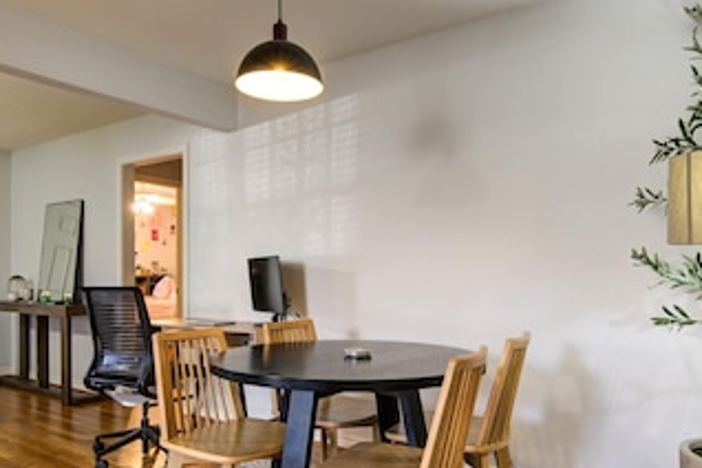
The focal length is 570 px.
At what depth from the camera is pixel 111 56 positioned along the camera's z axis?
11.5 ft

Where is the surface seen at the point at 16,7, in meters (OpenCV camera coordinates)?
(-1.74, -1.16, 3.01)

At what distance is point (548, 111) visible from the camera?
300 cm

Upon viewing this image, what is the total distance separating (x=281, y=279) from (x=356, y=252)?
21.2 inches

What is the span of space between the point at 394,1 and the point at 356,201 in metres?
1.17

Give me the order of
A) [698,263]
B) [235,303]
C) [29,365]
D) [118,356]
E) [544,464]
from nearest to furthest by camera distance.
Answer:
[698,263] < [544,464] < [118,356] < [235,303] < [29,365]

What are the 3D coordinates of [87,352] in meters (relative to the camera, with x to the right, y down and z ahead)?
(-2.51, 1.13, 5.26)

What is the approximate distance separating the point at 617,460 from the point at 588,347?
1.77ft

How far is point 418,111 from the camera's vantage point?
3437 mm

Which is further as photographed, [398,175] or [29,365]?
[29,365]

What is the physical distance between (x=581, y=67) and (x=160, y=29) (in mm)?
2278

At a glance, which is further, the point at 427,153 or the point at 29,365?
the point at 29,365

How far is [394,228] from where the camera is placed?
3466mm

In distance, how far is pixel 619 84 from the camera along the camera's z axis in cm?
284

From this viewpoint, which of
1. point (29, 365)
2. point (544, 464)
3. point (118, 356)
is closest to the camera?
point (544, 464)

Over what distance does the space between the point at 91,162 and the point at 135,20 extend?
2.53 m

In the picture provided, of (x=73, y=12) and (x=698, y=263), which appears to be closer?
(x=698, y=263)

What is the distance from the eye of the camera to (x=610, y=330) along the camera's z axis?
277 centimetres

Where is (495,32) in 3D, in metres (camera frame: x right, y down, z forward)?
(0.76, -1.06, 3.19)

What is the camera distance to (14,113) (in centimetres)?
476

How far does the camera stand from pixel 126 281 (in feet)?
16.5

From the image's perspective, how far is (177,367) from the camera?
2183 millimetres

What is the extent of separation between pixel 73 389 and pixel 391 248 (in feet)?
11.1
